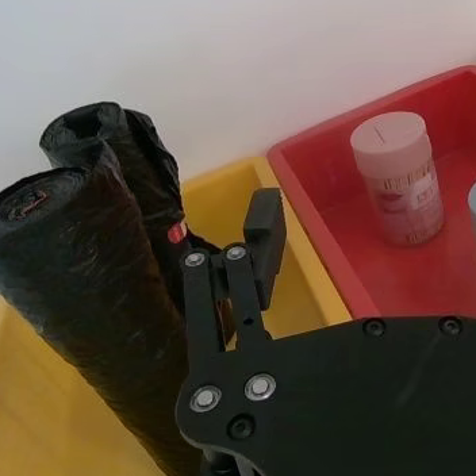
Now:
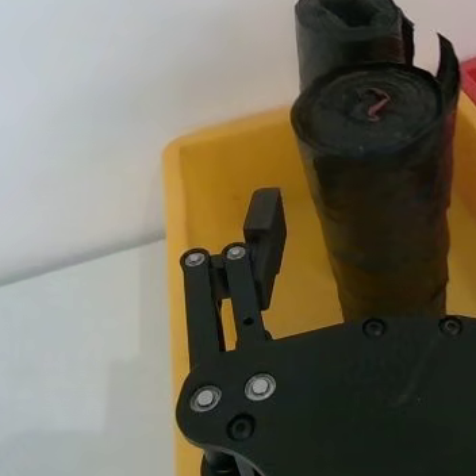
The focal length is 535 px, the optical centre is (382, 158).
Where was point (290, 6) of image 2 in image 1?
hidden
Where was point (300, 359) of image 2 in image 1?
on the gripper
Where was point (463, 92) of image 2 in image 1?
[273, 169]
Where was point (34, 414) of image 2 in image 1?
out of view
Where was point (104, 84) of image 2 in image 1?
out of view
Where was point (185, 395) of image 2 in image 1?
on the gripper
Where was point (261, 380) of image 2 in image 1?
on the gripper
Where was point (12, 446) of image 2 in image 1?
out of view
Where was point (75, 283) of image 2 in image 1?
out of view
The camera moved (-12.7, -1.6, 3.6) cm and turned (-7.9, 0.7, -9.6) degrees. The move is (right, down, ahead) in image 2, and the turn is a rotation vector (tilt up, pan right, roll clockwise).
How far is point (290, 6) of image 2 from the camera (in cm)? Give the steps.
Same point in image 1: hidden, so can't triangulate
Depth ~ 29.2 cm
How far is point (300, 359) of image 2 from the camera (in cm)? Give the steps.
Same point in image 1: it moves with the camera, so can't triangulate
Depth ~ 10.8 cm
